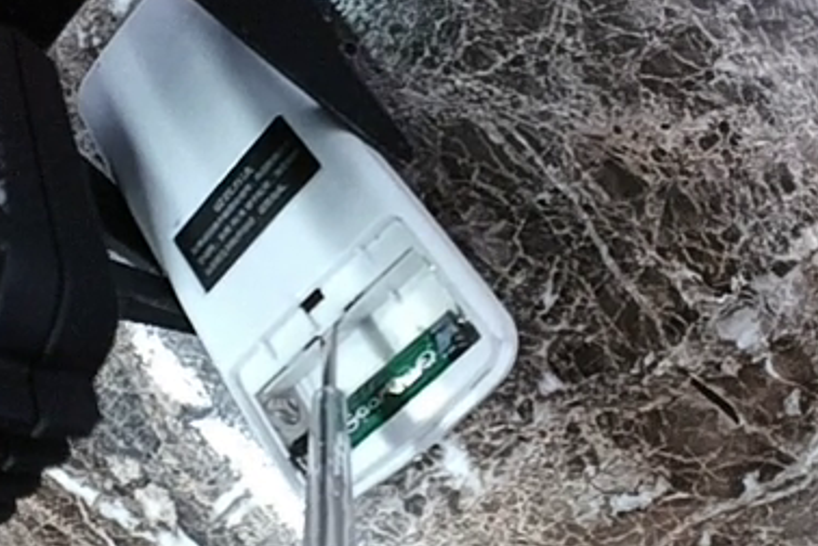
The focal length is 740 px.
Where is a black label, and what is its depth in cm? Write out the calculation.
Pixel: (278, 167)
Edge pixels: (191, 263), (301, 141)
Apparent size = sqrt((301 - 191)^2 + (263 - 141)^2) = 164 px
Actual size ≈ 3.5 cm
Distance = focal length * actual size / apparent size = 740 * 3.5 / 164 = 15.8 cm
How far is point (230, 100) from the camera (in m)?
0.158
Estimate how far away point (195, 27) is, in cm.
16.6
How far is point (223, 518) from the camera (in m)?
0.196
